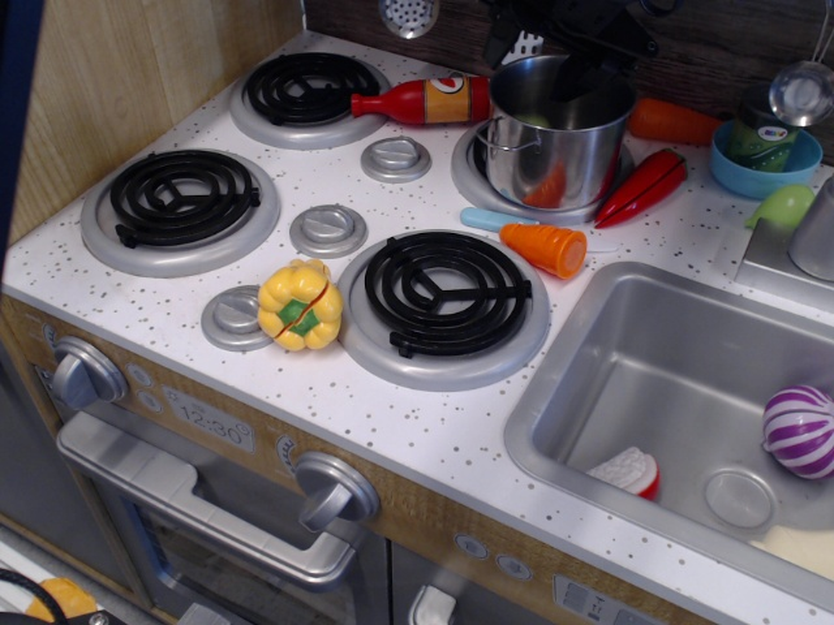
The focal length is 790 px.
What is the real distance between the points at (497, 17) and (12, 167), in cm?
35.7
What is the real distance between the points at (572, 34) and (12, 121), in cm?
35.6
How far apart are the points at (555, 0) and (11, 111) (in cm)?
35.5
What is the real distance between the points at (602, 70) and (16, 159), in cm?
37.7
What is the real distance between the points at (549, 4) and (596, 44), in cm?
4.4
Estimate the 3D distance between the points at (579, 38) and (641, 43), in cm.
3.5
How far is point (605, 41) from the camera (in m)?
0.438
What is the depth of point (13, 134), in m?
0.141
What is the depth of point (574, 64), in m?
0.486
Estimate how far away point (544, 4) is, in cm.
43.0
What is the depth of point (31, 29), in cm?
13.5
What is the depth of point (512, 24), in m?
0.442
